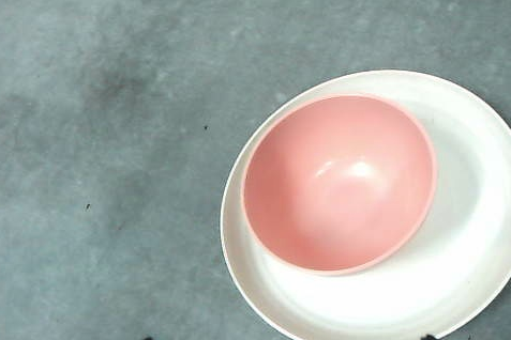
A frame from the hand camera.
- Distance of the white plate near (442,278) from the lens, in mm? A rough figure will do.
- 305 mm
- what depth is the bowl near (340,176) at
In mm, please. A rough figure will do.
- 356 mm
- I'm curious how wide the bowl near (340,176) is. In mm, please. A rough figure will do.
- 119 mm
